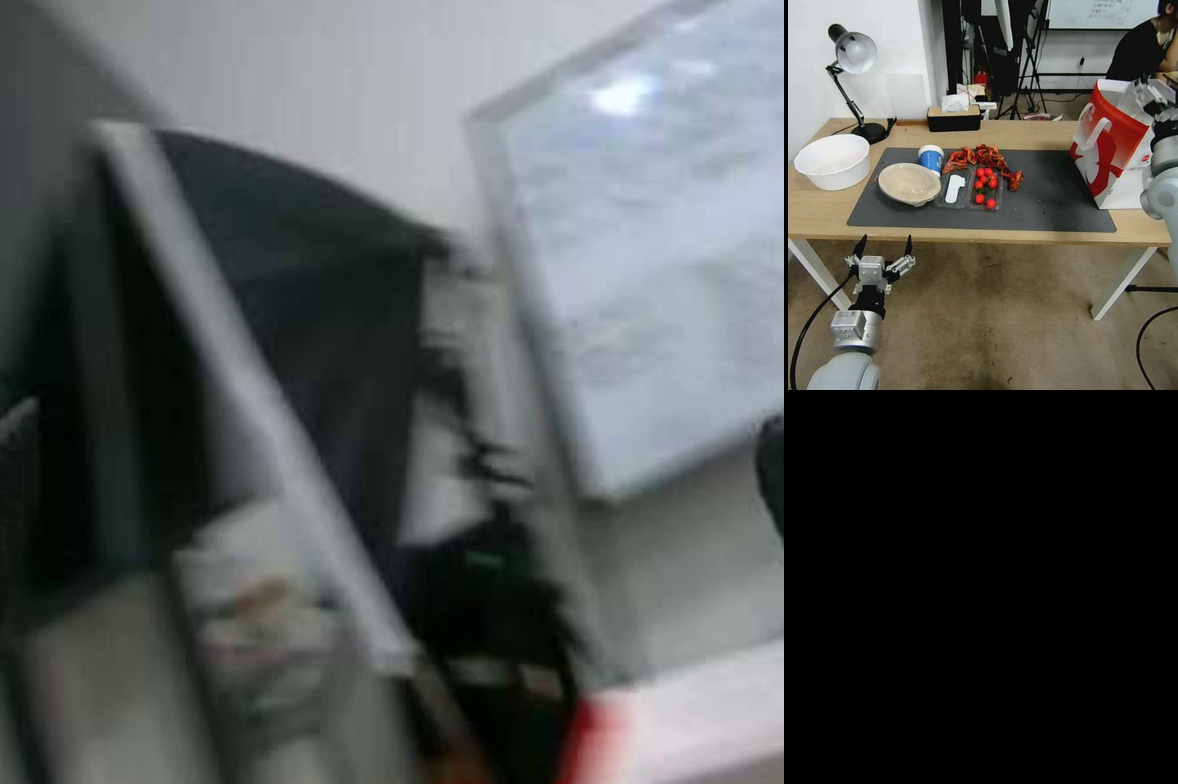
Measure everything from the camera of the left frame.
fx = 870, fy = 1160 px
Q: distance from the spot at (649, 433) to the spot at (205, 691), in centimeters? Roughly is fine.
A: ~158 centimeters
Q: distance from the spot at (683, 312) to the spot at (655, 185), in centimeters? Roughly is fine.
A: ~27 centimeters
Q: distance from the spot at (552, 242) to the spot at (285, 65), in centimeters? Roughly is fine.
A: ~90 centimeters
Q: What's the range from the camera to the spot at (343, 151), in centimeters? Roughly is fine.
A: ~259 centimeters
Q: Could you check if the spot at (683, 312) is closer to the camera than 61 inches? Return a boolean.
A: False
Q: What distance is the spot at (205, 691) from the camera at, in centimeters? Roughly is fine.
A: ~114 centimeters
